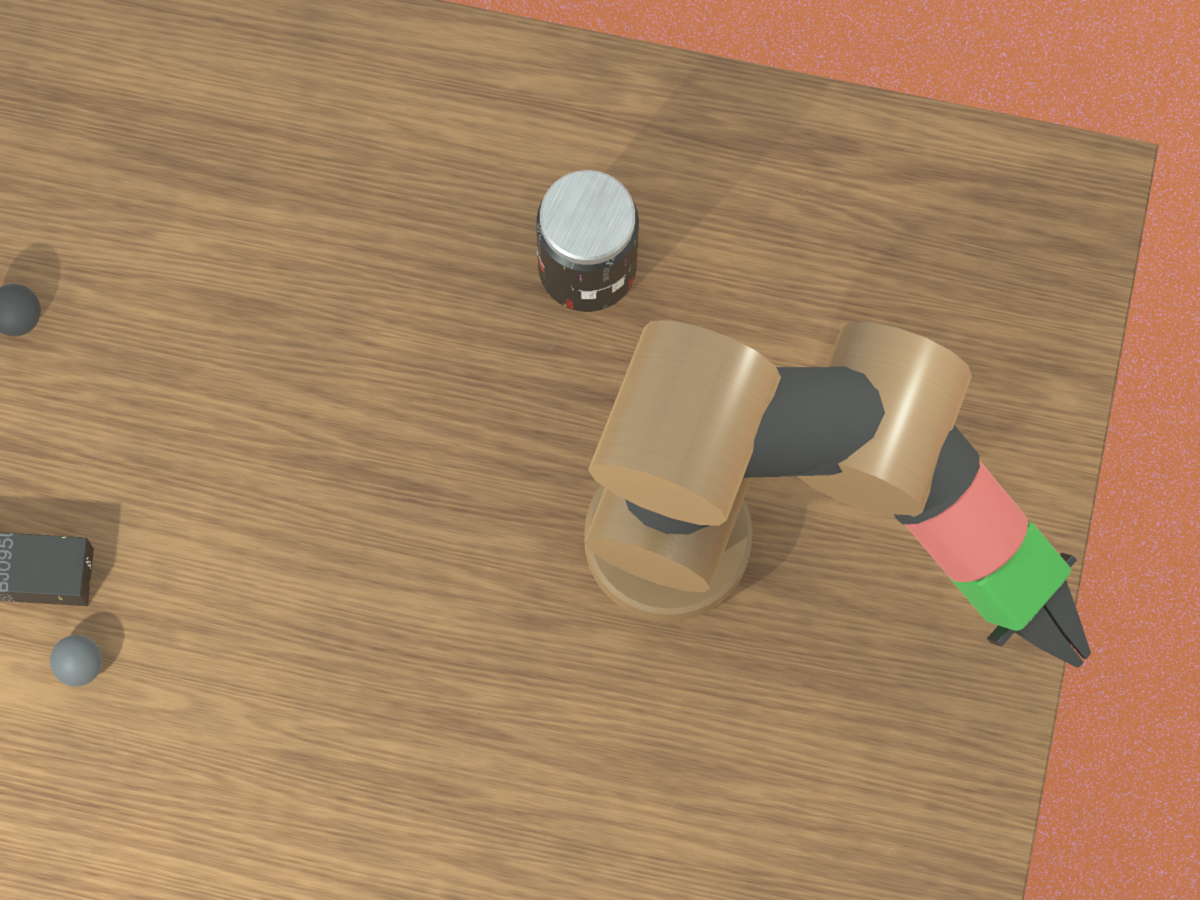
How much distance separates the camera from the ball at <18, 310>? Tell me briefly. Roughly 2.58 m.
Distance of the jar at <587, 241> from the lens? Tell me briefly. Roughly 2.50 m.
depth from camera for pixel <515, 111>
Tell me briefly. 2.66 m.
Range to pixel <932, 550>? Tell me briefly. Its depth is about 2.36 m.
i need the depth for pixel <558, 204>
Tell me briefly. Roughly 2.50 m from the viewpoint.
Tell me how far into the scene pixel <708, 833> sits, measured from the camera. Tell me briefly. It's roughly 2.51 m from the lens.
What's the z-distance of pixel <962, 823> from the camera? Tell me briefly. Around 2.51 m.
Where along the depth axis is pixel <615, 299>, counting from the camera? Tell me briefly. Roughly 2.60 m.
